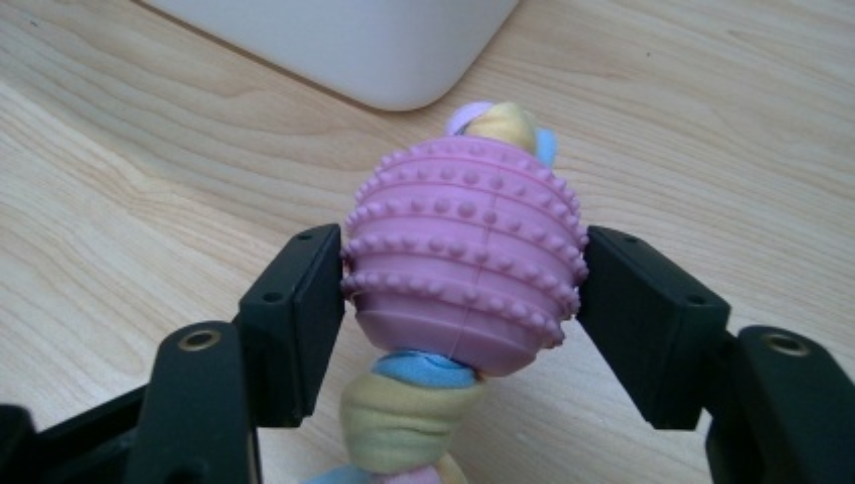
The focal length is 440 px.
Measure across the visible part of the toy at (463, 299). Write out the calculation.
Actual size ≈ 4.3 cm
Opposite edges: (343, 284), (573, 314)
Size in pixels = √((573 − 343)² + (314 − 284)²) = 232 px
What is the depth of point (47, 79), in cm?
22.2
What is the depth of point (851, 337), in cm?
16.7
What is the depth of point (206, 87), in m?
0.22
